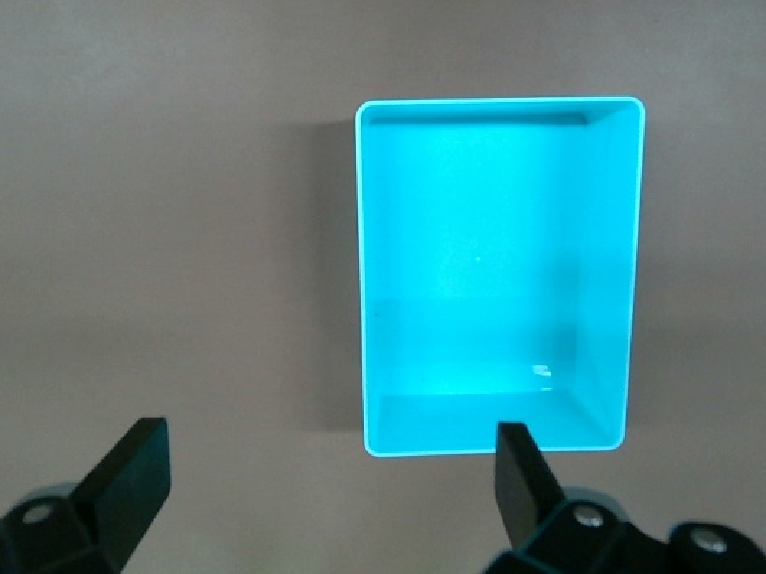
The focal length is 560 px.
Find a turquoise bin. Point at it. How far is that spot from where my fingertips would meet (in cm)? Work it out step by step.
Where the fingertips would meet: at (337, 433), depth ≈ 16.4 cm
Turquoise bin: at (501, 202), depth ≈ 55.3 cm
Ahead = object depth - fingertip depth = 55.3 - 16.4 = 38.9 cm
Right of the fingertips ≈ 13.7 cm
Down from the fingertips ≈ -8.7 cm
Distance = √(ahead² + right² + down²) = √(38.9² + 13.7² + (-8.7)²) = 42.1 cm
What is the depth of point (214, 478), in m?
0.60
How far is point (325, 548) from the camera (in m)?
0.62
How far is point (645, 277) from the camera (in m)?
0.57
